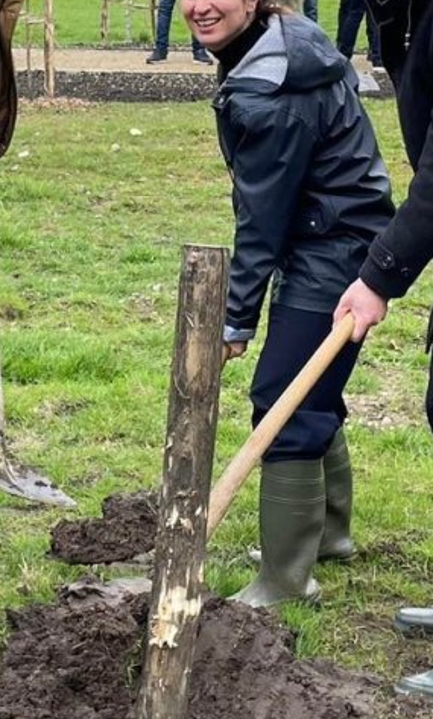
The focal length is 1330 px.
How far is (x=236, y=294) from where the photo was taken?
160 inches

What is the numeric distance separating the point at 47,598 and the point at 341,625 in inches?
36.6

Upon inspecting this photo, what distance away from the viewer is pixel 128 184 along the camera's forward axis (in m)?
10.7

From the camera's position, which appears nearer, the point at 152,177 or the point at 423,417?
the point at 423,417

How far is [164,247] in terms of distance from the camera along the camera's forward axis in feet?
29.1

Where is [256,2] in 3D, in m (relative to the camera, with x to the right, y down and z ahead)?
(0.12, -1.08, 3.95)

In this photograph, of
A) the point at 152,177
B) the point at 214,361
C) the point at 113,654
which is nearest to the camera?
the point at 214,361

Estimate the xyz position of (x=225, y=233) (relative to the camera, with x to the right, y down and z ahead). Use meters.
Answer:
(0.06, -0.87, 9.16)

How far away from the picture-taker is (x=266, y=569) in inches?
171

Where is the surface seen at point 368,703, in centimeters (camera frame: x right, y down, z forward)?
(41, 93, 374)

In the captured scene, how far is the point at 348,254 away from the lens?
414cm

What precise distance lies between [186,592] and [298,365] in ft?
4.13

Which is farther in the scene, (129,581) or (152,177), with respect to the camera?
(152,177)

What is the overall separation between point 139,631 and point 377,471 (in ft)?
6.35

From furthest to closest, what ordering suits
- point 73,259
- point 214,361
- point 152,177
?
point 152,177
point 73,259
point 214,361

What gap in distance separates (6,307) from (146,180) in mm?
3630

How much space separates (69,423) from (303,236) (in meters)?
2.06

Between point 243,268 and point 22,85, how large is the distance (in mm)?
12157

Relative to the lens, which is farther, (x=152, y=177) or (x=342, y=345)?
(x=152, y=177)

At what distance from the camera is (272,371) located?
4.16 m

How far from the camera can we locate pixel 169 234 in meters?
9.22

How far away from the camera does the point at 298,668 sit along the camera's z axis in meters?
3.78

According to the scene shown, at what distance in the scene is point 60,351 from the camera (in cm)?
669
